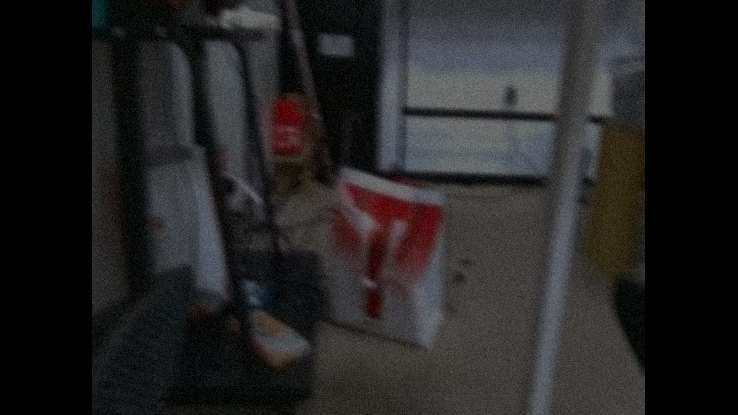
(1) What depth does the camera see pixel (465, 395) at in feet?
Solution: 3.7 feet
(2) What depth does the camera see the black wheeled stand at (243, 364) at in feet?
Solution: 3.4 feet
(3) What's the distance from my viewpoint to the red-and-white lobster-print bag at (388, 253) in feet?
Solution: 4.2 feet
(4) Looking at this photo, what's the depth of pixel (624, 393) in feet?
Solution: 3.8 feet
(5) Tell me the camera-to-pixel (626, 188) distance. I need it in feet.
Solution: 5.7 feet
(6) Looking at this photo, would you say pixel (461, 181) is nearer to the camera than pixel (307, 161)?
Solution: no
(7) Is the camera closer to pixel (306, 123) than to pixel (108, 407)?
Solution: no
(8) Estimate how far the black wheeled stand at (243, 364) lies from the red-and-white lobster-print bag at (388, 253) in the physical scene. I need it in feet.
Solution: 1.4 feet
